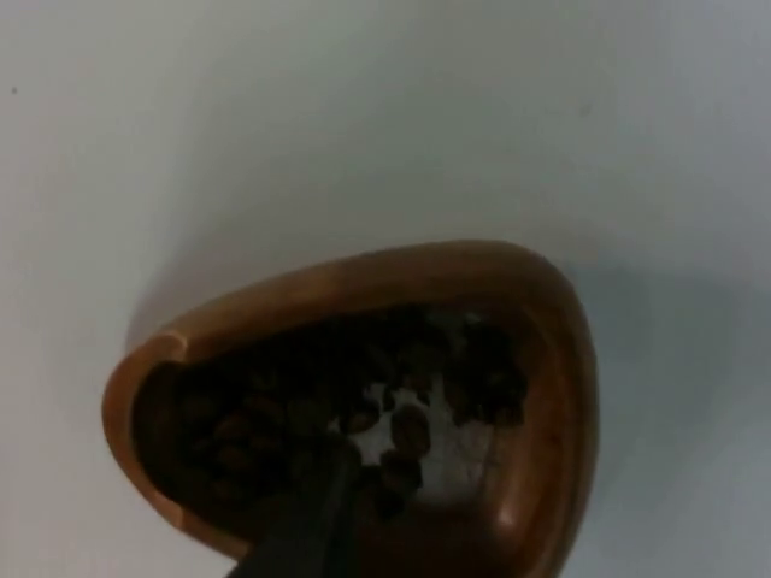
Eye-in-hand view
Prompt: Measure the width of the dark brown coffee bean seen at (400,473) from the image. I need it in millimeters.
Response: 10 mm.

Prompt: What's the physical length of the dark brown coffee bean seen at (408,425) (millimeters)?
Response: 11 mm.

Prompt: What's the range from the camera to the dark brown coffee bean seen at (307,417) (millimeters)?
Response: 152 mm.

